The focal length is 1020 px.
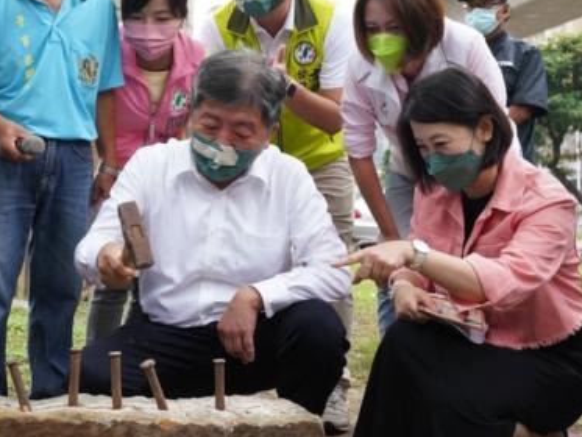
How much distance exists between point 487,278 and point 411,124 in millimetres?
562

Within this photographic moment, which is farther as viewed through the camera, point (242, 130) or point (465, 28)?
point (465, 28)

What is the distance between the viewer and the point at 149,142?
4140 mm

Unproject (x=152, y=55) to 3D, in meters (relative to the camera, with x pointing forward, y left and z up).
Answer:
(4.04, 0.56, 0.66)

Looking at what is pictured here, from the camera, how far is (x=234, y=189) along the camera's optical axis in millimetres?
3294

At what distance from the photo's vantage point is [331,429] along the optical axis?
13.9ft

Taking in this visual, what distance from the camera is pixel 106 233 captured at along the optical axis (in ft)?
10.5

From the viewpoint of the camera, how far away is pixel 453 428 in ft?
10.6

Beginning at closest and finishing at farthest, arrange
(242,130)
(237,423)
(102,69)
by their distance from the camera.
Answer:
(237,423) < (242,130) < (102,69)

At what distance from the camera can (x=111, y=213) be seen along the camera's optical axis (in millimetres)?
3244

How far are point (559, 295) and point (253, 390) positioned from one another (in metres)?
1.01

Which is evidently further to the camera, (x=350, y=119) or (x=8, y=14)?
(x=350, y=119)

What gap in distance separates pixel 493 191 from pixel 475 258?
32cm

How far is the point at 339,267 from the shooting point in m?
3.30

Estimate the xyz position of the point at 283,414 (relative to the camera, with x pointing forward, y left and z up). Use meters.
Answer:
(2.68, 0.03, -0.50)

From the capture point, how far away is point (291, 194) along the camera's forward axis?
332 centimetres

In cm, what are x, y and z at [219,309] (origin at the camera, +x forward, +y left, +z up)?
(324, 23, -29)

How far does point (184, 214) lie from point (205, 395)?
58cm

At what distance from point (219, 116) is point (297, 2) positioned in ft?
3.83

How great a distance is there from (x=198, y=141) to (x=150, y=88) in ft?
3.24

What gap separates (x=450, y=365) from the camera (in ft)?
10.8

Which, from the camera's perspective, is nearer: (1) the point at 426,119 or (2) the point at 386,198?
(1) the point at 426,119

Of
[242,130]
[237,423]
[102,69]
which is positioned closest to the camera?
[237,423]
